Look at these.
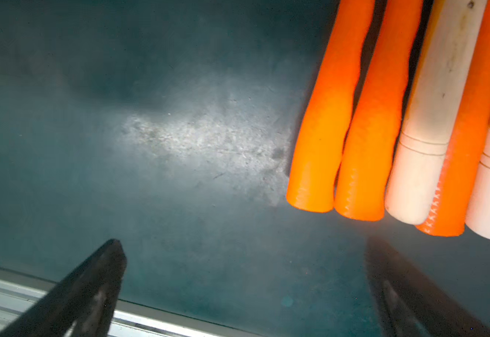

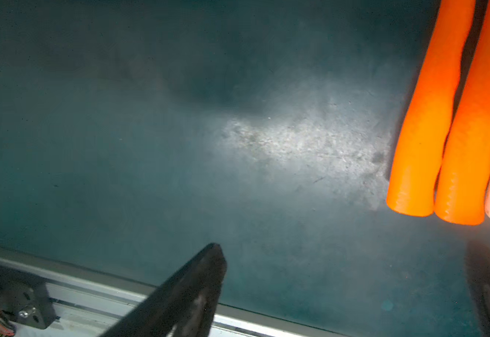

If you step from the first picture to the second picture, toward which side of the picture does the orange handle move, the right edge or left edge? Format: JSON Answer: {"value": "right edge"}
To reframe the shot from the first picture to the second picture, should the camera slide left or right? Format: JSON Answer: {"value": "left"}
